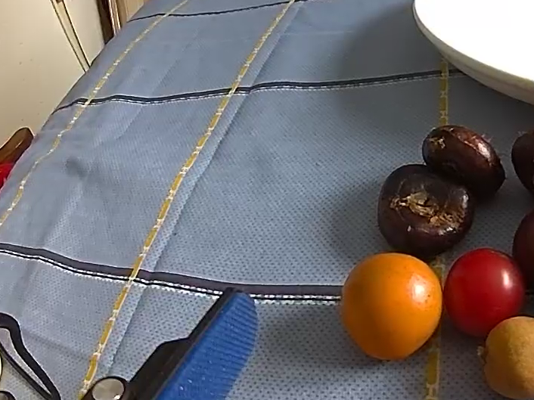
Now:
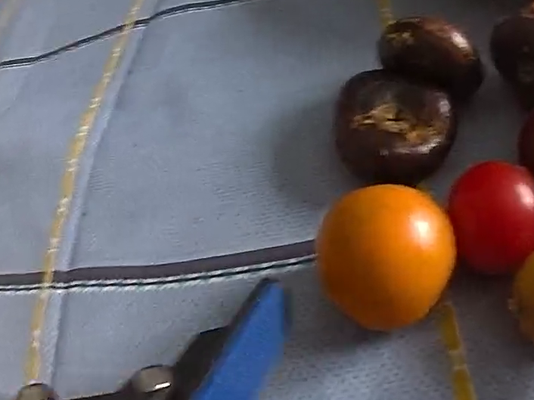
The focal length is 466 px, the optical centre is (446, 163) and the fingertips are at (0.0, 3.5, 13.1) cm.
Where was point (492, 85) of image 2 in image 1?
[513, 185]
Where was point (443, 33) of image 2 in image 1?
[470, 143]
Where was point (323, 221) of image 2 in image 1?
[350, 273]
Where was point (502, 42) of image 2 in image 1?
[518, 154]
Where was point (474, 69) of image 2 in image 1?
[495, 173]
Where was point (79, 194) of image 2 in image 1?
[173, 218]
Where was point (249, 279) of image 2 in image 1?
[293, 305]
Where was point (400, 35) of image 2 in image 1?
[436, 141]
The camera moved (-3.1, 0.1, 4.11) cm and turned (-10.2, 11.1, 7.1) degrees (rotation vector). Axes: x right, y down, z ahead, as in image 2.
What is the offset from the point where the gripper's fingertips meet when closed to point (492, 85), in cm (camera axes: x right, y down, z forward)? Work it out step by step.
Same point in image 1: (513, 185)
Lens distortion: small
With the camera's turn undone = (513, 185) rotated by (10.2, -11.1, -7.1) degrees = (419, 99)
Shift in x = 419 - 492 = -73 px
Pixels from centre = 419 - 446 = -27 px
Depth = (focal length * move right - pixels from centre * move ahead) / shift = (466 * (-3.1) - (-27) * 4.11) / (-73) = (-1444.6 - (-110.97)) / (-73) = -1333.63 / (-73) = 18.3 cm
Right of the camera = (x - centre x) * depth / focal length = (492 - 446) * 18.3 / 466 = 1.8 cm
Down from the camera = (y - centre y) * depth / focal length = (85 - 163) * 18.3 / 466 = -3.1 cm
Offset = (right, down, depth) - fingertips = (1.8, -3.1, 18.3) - (0.0, 3.5, 13.1) = (1.8, -6.6, 5.2) cm
Would closing now pinch that exact spot? no
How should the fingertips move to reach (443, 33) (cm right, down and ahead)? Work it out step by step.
Same point in image 1: (470, 143)
Lens distortion: small
With the camera's turn undone = (470, 143) rotated by (10.2, -11.1, -7.1) degrees = (371, 60)
Shift in x = 371 - 443 = -72 px
Pixels from centre = 371 - 446 = -75 px
Depth = (focal length * move right - pixels from centre * move ahead) / shift = (466 * (-3.1) - (-75) * 4.11) / (-72) = (-1444.6 - (-308.25)) / (-72) = -1136.35 / (-72) = 15.8 cm
Right of the camera = (x - centre x) * depth / focal length = (443 - 446) * 15.8 / 466 = -0.1 cm
Down from the camera = (y - centre y) * depth / focal length = (33 - 163) * 15.8 / 466 = -4.4 cm
Offset = (right, down, depth) - fingertips = (-0.1, -4.4, 15.8) - (0.0, 3.5, 13.1) = (-0.1, -7.9, 2.7) cm
Would closing now pinch that exact spot? no
